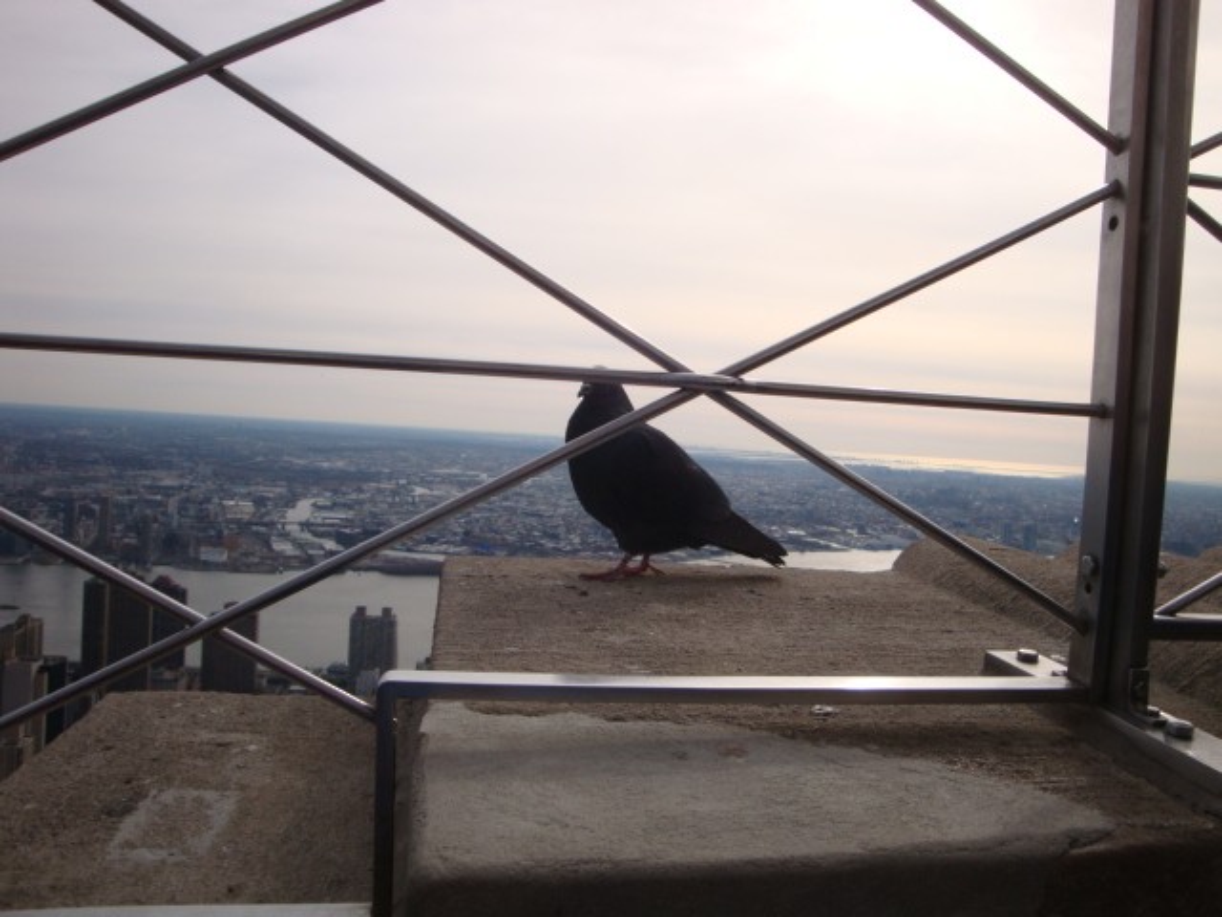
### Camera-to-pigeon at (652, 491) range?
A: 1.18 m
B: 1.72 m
B: 1.72 m

